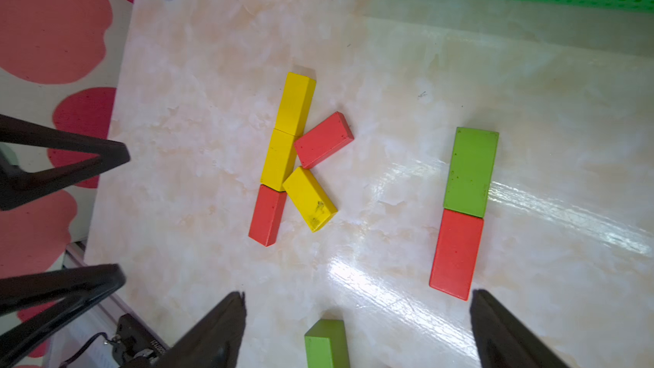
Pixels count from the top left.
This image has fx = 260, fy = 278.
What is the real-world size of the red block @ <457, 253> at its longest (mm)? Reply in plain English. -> End to end, the red block @ <457, 253> spans about 60 millimetres.
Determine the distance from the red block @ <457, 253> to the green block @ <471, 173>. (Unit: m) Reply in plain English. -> Straight-line distance, the red block @ <457, 253> to the green block @ <471, 173>: 0.058 metres.
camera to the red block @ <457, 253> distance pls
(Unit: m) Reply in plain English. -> The z-distance from the camera to the red block @ <457, 253> is 0.199 metres.
